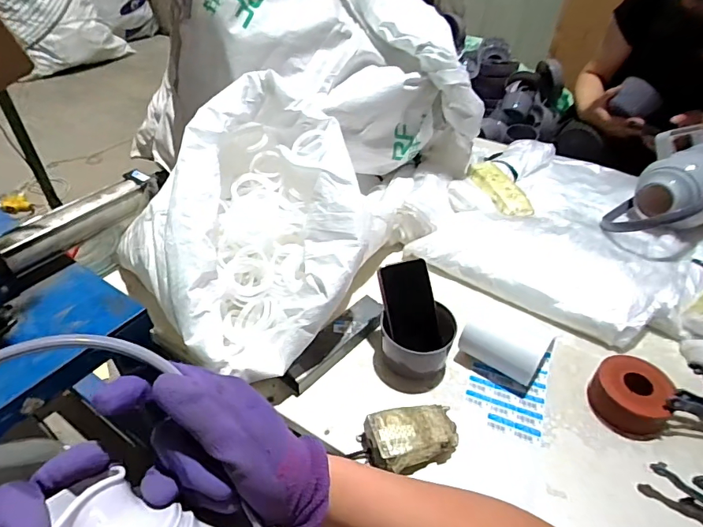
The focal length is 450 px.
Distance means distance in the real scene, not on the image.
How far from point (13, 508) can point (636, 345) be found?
0.804 m

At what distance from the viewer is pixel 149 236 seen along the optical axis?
0.693 metres

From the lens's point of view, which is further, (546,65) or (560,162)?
(546,65)

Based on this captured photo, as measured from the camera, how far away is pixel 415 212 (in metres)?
0.864

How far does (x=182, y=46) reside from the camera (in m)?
0.851

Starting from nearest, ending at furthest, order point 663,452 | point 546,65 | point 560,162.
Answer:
point 663,452, point 560,162, point 546,65

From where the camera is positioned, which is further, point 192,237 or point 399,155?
point 399,155

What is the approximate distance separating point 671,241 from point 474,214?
0.358 m

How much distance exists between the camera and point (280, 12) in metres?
0.795

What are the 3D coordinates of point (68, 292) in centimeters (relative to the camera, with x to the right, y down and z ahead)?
(-44.4, 4.5, 70.9)

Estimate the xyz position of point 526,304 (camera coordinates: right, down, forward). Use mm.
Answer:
(296, 69, 764)

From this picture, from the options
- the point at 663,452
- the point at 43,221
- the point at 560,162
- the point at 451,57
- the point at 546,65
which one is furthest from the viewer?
the point at 546,65

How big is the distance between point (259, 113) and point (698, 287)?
2.581 feet

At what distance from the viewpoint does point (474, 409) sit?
24.93 inches

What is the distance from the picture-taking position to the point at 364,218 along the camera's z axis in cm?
76.5

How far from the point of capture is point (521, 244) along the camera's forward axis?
84.5cm

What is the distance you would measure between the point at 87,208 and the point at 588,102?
1.260m

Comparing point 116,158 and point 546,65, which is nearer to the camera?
point 546,65

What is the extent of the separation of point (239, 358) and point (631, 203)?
0.803 m

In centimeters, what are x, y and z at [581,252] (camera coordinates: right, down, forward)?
(40.6, -2.0, 79.9)

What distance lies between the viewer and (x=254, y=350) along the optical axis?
638 mm

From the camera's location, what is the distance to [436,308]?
0.685 m

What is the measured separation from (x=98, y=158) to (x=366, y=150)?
1.899 metres
